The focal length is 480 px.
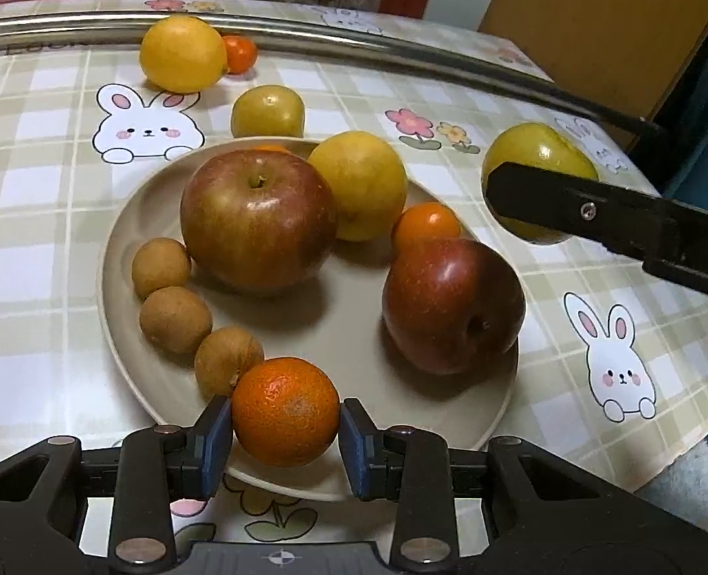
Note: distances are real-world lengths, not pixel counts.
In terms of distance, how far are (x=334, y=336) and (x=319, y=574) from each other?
169 millimetres

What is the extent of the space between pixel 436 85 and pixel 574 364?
302 millimetres

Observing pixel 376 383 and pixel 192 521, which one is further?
pixel 376 383

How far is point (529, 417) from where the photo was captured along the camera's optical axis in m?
0.24

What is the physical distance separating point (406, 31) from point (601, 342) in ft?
1.40

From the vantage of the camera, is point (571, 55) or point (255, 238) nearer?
point (255, 238)

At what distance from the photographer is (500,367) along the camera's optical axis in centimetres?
22.2

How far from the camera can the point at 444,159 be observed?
36.1cm

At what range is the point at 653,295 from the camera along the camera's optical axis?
0.36 m

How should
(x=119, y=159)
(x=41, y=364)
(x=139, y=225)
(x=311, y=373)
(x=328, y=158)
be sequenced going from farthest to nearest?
(x=119, y=159) > (x=328, y=158) > (x=139, y=225) > (x=41, y=364) > (x=311, y=373)

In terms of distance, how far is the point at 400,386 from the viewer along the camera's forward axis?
21.9 cm

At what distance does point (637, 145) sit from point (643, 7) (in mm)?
231

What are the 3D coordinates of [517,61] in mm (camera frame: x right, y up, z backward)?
(243, 319, -610)

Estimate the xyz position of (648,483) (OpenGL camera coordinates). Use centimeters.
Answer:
(18.7, -11.7, -24.0)

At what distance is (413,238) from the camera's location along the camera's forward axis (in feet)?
0.80

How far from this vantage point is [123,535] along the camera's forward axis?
0.06 m

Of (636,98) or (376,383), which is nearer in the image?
(376,383)

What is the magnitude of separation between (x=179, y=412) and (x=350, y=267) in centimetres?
12.0

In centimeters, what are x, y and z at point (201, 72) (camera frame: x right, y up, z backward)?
(-9.8, 14.6, -29.0)

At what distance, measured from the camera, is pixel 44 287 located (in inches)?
7.48

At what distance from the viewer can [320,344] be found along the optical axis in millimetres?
219

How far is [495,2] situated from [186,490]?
807 millimetres

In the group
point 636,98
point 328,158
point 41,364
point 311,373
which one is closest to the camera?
point 311,373
